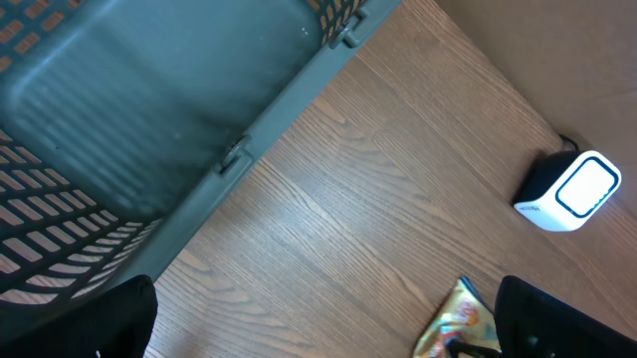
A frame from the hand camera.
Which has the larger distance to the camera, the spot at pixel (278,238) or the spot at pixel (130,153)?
The spot at pixel (278,238).
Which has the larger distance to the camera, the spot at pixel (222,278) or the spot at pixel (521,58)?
The spot at pixel (521,58).
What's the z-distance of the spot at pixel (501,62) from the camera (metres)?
0.535 m.
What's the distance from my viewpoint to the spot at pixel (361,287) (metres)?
0.482 m.
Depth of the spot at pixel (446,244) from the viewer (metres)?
0.517 m.
